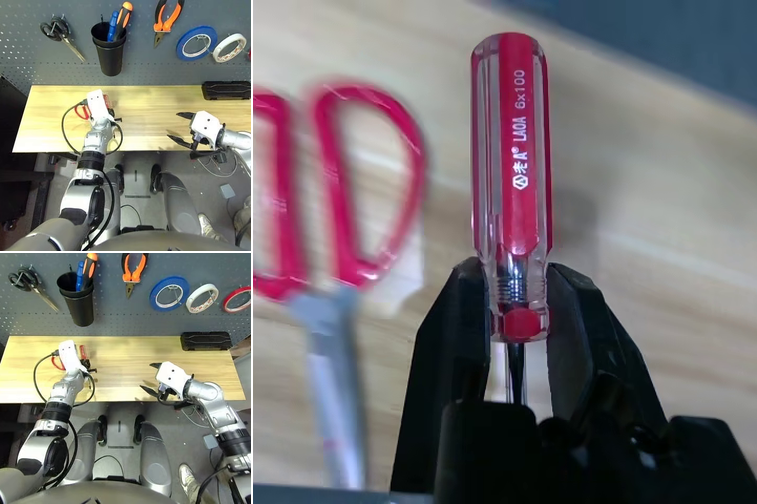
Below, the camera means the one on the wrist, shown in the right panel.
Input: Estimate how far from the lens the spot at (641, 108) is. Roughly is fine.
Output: 208mm
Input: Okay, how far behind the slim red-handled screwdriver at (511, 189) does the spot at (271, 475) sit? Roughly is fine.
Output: 22mm
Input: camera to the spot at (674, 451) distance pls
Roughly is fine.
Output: 62mm
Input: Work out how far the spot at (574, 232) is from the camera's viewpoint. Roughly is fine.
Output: 185mm
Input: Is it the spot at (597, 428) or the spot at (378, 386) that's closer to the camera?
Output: the spot at (597, 428)
